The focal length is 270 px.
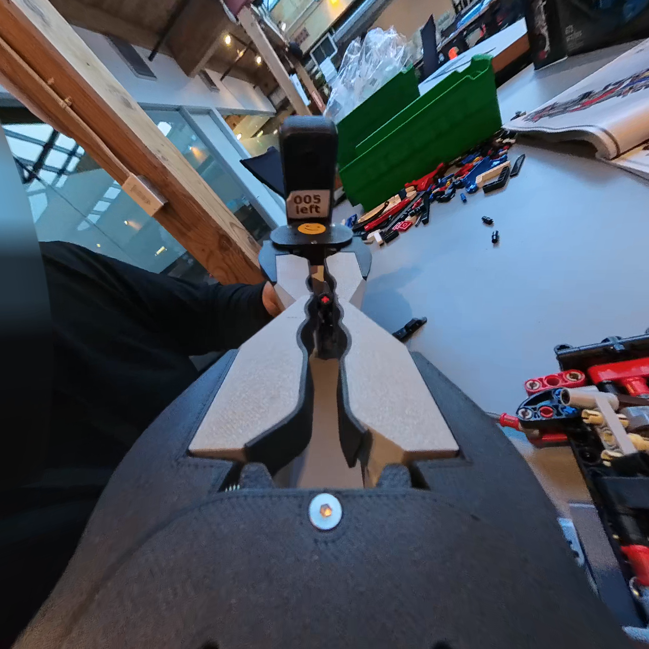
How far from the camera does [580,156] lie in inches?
11.10

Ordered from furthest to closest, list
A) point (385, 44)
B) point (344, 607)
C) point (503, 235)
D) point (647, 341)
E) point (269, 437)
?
point (385, 44)
point (503, 235)
point (647, 341)
point (269, 437)
point (344, 607)

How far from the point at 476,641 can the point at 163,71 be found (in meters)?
5.691

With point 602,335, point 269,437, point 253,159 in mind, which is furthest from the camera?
point 253,159

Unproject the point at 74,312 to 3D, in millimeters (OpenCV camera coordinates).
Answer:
(-282, -14, 307)

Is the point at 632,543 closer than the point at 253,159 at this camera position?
Yes

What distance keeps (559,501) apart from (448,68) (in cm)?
159.4

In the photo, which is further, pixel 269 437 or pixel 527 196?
pixel 527 196

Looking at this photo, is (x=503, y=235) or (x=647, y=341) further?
(x=503, y=235)

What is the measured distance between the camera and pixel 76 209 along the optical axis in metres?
3.076

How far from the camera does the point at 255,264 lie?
1.081 m

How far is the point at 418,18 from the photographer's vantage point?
483.7cm

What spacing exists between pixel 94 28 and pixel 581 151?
507.4 cm

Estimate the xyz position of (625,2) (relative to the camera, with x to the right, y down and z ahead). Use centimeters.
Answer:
(43.5, -46.5, 39.3)

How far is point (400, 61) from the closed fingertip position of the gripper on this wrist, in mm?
882

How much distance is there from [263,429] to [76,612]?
3.9 cm

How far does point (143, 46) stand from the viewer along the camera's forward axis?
144.18 inches

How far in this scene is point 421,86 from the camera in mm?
1306

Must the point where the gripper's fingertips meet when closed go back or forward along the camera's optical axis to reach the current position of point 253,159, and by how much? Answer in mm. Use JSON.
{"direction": "forward", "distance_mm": 1034}

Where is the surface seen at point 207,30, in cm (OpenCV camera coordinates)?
(-172.7, -434.1, 402.7)

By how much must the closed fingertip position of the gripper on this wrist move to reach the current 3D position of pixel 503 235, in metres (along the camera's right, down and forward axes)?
(0.177, -0.074, 0.117)

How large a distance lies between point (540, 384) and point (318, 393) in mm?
184

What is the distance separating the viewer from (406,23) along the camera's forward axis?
16.160 ft

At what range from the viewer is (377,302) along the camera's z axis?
324 millimetres

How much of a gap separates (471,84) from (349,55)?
0.483 meters

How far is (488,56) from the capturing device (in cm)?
41.9

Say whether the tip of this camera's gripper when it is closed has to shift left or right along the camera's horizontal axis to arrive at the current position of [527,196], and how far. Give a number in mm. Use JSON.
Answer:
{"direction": "right", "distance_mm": 216}
